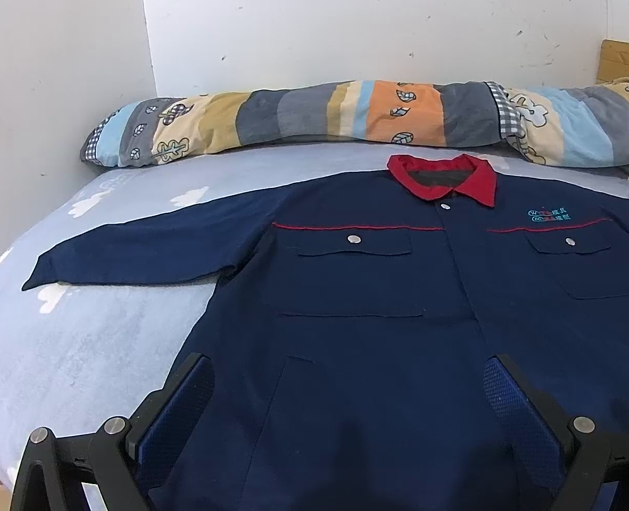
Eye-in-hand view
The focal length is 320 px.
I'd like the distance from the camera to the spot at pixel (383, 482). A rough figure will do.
154mm
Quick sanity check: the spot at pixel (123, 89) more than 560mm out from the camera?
yes
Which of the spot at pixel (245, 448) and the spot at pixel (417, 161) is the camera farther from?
the spot at pixel (417, 161)
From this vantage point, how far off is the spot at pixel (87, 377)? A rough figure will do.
238mm
